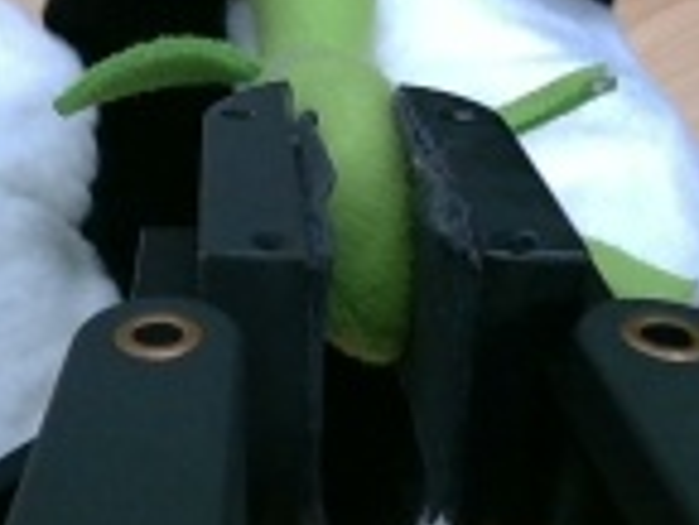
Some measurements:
Of point 508,320 and point 682,31, which one is farther from the camera?
point 682,31
So how far away from us is point 648,431 in this picture?
about 2.6 inches
So how far away from us is point 523,517 in this picture?
about 3.4 inches
How far back from the lens is point 484,440?
about 3.2 inches
Point 677,411 and point 484,440: distance?
about 0.7 inches
